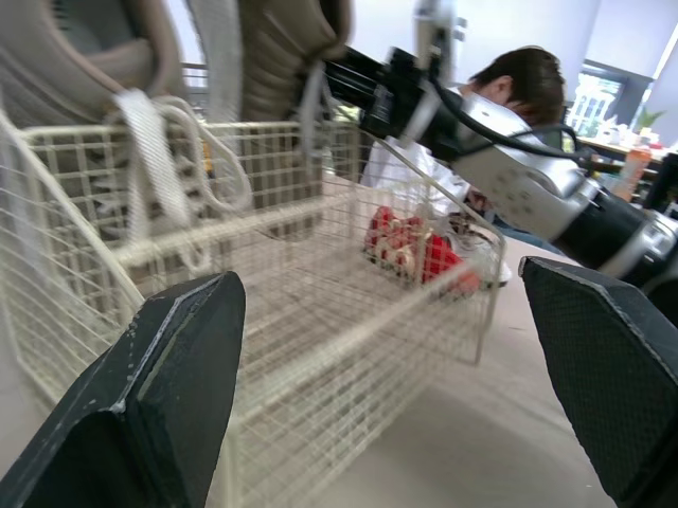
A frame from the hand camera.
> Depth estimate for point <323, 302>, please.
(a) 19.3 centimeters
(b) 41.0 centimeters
b
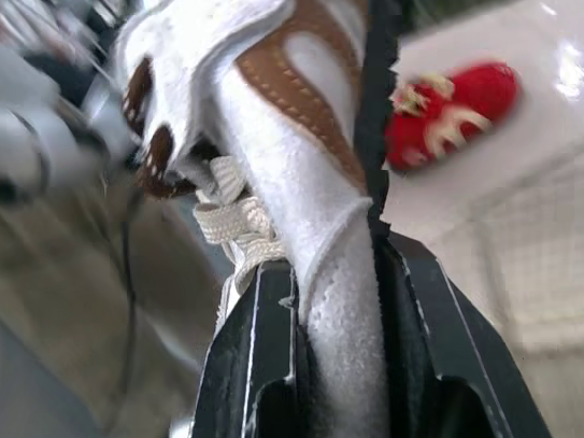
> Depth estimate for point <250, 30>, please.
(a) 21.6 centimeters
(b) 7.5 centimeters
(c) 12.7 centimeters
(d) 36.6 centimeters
b
